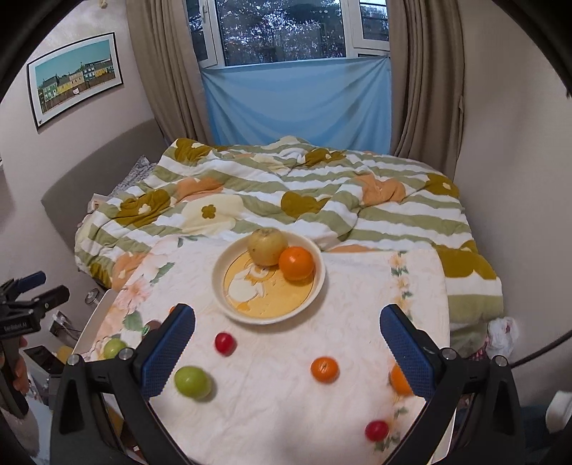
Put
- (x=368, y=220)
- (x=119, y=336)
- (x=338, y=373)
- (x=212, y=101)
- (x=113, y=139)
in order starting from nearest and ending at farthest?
(x=338, y=373) < (x=119, y=336) < (x=368, y=220) < (x=113, y=139) < (x=212, y=101)

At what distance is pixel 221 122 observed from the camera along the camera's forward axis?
1468 mm

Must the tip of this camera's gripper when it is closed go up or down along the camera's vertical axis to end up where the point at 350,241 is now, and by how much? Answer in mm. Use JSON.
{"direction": "up", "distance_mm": 46}

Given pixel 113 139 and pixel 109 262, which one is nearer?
pixel 109 262

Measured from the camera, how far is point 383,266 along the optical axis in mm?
387

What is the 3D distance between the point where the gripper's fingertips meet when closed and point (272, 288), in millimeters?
248

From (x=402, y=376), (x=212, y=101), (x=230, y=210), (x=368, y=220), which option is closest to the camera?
(x=402, y=376)

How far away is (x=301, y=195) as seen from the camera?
2.956 feet

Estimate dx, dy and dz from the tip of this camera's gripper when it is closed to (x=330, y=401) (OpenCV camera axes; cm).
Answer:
(5.8, 17.2, 10.5)

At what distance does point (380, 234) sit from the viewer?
27.46 inches

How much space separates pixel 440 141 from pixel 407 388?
1.394 metres

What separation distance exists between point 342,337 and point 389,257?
0.636ft

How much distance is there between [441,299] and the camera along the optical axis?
29.8 cm

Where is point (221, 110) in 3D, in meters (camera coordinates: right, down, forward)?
(-0.496, -1.020, 1.395)

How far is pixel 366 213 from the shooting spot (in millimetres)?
792

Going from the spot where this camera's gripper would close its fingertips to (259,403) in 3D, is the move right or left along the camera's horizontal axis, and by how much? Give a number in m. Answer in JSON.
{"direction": "left", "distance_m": 0.038}

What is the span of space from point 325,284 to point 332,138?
1.318 m

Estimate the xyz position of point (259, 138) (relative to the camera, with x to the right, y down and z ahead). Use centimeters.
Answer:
(-20.3, -79.5, 151.0)

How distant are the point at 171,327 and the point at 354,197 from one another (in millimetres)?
785

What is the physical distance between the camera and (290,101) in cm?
126.3

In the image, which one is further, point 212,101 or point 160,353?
point 212,101

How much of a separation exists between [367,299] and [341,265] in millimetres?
85

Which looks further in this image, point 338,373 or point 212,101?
point 212,101

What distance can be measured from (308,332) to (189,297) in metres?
0.229

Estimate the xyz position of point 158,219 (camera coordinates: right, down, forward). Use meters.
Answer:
(-0.624, -0.122, 0.933)

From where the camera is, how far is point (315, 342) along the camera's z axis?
301mm

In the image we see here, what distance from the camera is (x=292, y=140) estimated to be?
126.5 centimetres
